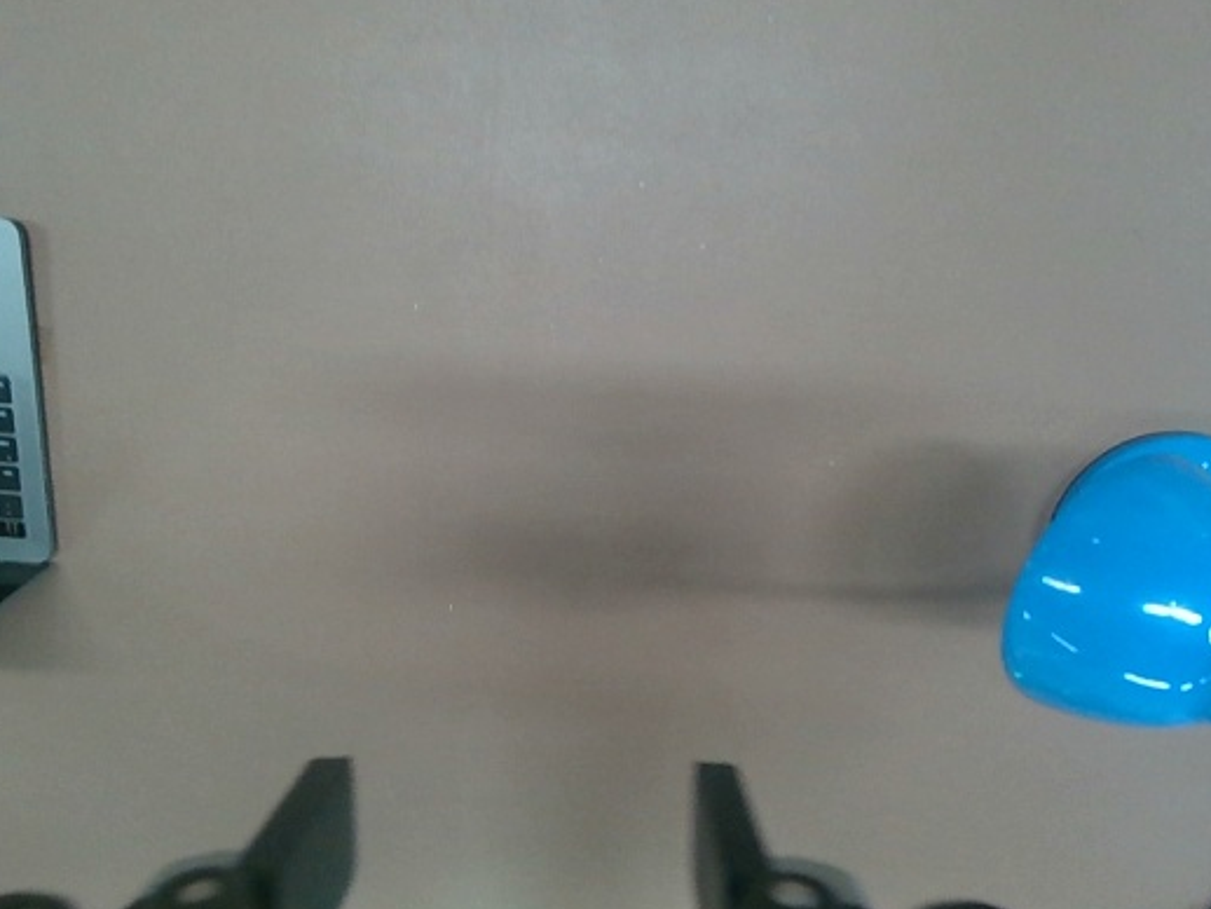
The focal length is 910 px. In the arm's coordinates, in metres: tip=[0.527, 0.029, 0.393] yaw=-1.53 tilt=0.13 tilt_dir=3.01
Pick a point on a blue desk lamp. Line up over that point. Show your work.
Blue desk lamp: pixel (1158, 607)
Where the gripper would land: (578, 417)
Gap right in the picture ≈ 0.212 m
Gap up in the picture ≈ -0.027 m
Picture right, in the arm's axes = (cos(yaw), sin(yaw)) = (cos(-1.53), sin(-1.53)) = (0.041, -0.999)
Picture up, in the arm's axes = (-sin(yaw), cos(yaw)) = (0.999, 0.041)
Move = gap right × picture right + gap up × picture up = 0.212 × (0.041, -0.999) + (-0.027) × (0.999, 0.041) = (-0.018, -0.213) m
Goal = tip + move = (0.527, 0.029) + (-0.018, -0.213) = (0.509, -0.184) m
Distance to move = √((-0.018)² + (-0.213)²) = 0.214 m
Already lined up (within 0.02 m)? 0.214 ≥ 0.02, so no
